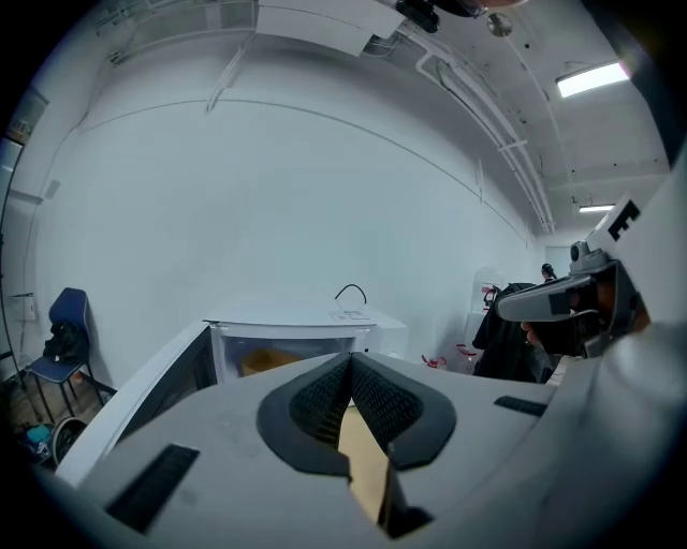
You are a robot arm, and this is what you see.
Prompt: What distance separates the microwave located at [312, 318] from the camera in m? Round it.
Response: 0.33 meters

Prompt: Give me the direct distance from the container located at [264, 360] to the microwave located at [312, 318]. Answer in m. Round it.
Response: 0.24 meters

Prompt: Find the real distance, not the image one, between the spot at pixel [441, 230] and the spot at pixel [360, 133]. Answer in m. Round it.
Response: 0.95 meters

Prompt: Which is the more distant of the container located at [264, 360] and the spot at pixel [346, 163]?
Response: the spot at pixel [346, 163]

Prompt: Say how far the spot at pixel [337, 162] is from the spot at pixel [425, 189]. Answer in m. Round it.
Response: 0.72 meters

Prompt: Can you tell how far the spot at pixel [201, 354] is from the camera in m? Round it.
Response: 0.18 meters

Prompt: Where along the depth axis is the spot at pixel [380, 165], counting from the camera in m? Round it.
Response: 0.95 meters

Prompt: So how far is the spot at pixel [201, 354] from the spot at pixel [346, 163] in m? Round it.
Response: 1.07 meters

